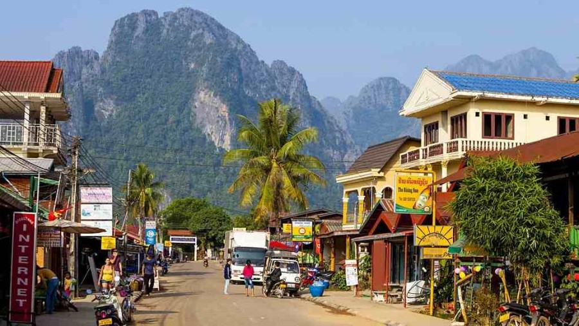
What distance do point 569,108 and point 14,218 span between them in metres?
32.4

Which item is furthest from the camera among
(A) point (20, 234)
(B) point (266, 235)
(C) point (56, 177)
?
(B) point (266, 235)

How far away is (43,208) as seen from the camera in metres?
31.7

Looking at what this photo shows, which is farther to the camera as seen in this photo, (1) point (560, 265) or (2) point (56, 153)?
(2) point (56, 153)

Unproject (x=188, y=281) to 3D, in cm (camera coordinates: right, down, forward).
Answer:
(-676, 793, 5484)

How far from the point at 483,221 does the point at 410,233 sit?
26.4ft

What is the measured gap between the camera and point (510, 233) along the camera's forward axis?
20062 millimetres

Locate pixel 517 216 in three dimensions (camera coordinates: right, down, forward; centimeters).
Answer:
(564, 131, 2019)

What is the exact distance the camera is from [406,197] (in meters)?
26.0

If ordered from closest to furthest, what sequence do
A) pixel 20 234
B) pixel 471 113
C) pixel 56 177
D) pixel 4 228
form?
pixel 20 234 → pixel 4 228 → pixel 56 177 → pixel 471 113

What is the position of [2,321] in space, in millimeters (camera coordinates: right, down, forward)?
(-7014, 3856, 19938)

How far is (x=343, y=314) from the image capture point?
27078mm

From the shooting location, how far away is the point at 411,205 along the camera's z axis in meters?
26.2

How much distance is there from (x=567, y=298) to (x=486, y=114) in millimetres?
23913

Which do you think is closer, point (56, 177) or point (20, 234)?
point (20, 234)

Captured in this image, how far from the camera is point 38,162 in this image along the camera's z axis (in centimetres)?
3450

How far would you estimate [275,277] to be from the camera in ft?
119

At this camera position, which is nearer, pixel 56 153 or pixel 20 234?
pixel 20 234

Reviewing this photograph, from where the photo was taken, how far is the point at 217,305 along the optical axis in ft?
96.7

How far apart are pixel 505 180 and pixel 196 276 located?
46915 millimetres

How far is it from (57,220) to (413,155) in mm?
22972

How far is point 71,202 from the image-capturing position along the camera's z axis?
36188mm

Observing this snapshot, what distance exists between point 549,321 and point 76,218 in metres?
22.2
